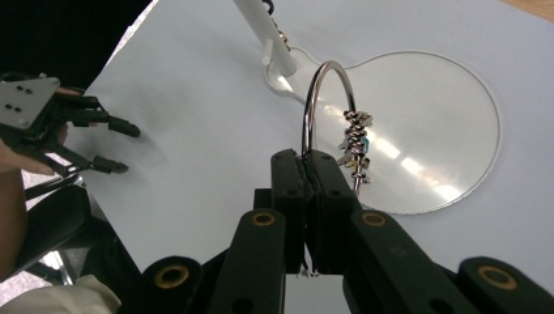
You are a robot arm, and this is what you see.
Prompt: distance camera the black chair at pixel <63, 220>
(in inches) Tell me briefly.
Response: About 19.6 in.

